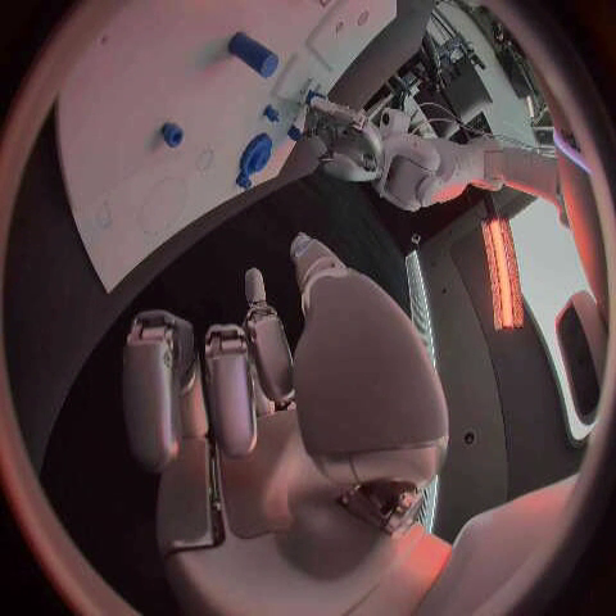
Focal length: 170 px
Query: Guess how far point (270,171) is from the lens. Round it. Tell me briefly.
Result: 0.33m from the camera.
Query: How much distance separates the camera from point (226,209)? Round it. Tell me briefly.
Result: It's 0.30m away.
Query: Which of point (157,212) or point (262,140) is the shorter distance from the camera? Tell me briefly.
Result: Point (157,212) is nearer the lens.
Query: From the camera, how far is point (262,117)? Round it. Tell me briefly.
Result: The camera is 0.17m from point (262,117).
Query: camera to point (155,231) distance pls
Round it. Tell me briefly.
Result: It's 0.15m away.
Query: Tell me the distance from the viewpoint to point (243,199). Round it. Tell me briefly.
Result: Around 0.34m.
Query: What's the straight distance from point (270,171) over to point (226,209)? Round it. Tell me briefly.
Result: I get 0.12m.
